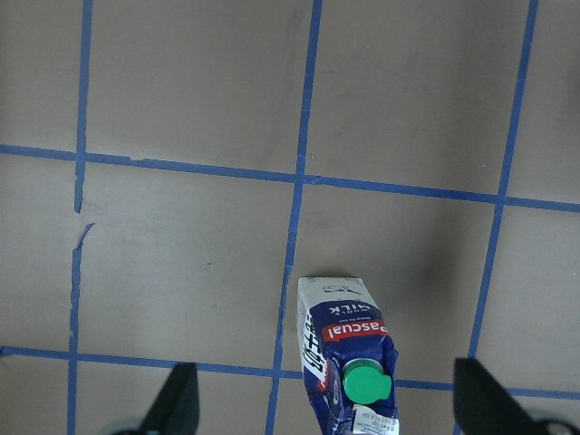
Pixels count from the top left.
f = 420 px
* **pixel 311,42 depth (from camera):** 45.5 cm.
* **range to pixel 343,188:** 48.2 cm.
* **pixel 524,200 depth value:** 49.1 cm.
* **line length pixel 105,60 to pixel 524,200:** 49.5 cm.
* **depth to pixel 105,60:** 45.1 cm.
* **estimated depth of pixel 16,144:** 46.2 cm.
* **distance camera to pixel 517,123:** 47.6 cm.
* **pixel 159,228 depth:** 48.2 cm.
